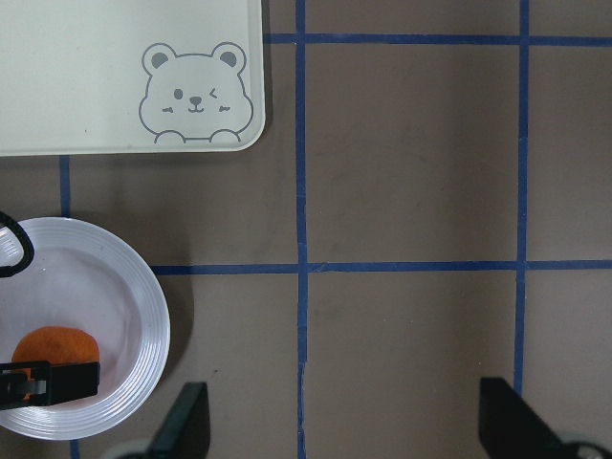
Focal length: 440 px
Please give distance of the tray at (97, 77) from point (413, 162). Report lengths in inches.
13.3 inches
Give me the range from the camera to the tray at (97, 77). Report lengths in inches.
17.7 inches
In this picture, how far from the camera is point (413, 162) (inches)?
18.6 inches
Depth to point (568, 294), please. Report lengths in inches.
19.2 inches
Pick the nearer of point (490, 340) and point (61, 384).
Point (61, 384)
